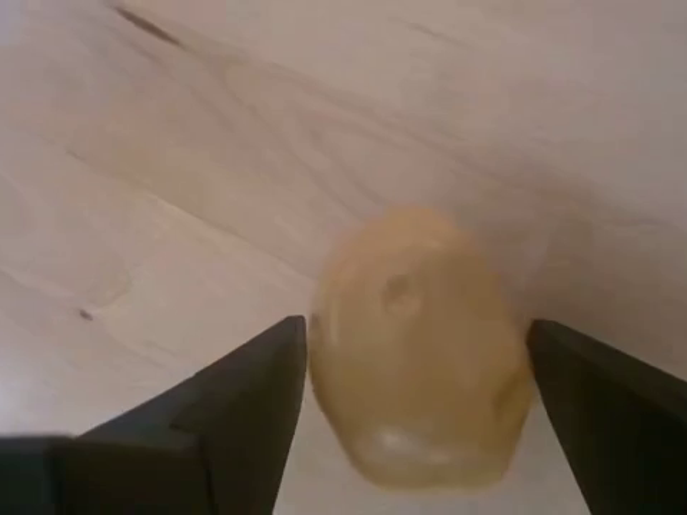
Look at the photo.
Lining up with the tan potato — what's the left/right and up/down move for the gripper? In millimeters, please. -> left by 3 mm and down by 3 mm
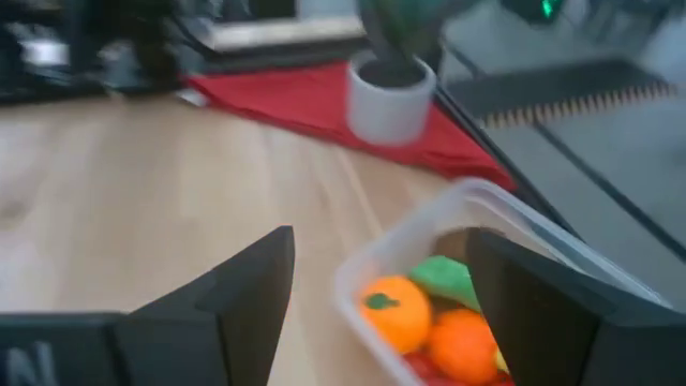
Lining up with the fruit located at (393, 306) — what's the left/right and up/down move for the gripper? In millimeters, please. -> right by 25 mm and down by 104 mm
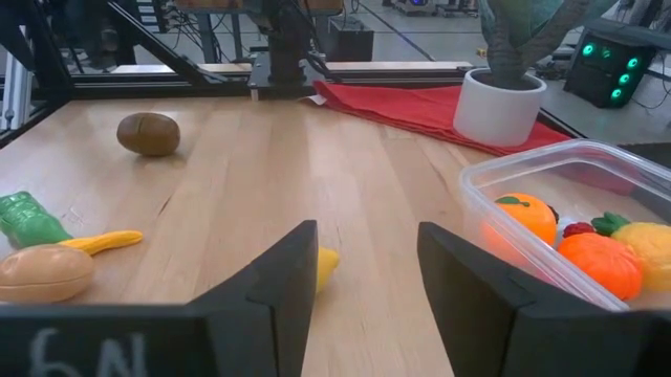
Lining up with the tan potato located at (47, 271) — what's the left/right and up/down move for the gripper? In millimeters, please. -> left by 200 mm and down by 76 mm
